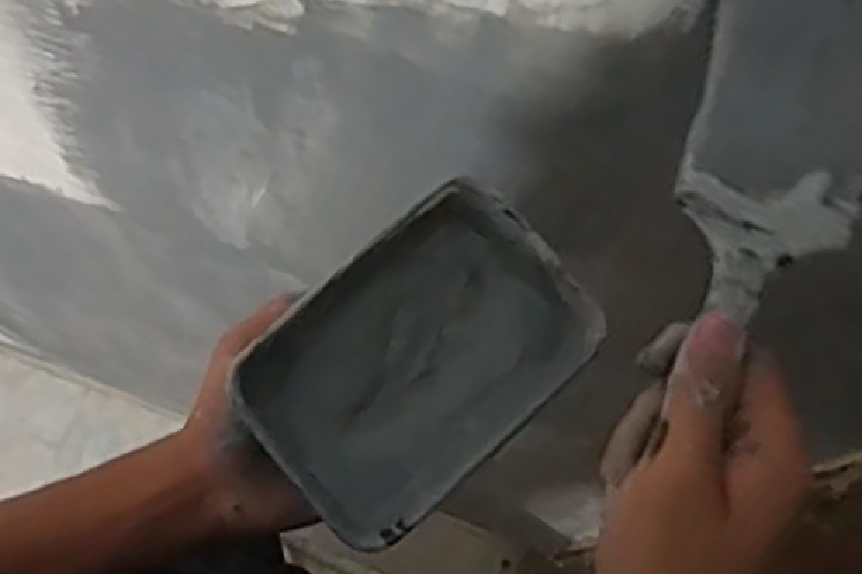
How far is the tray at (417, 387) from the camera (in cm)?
52.1
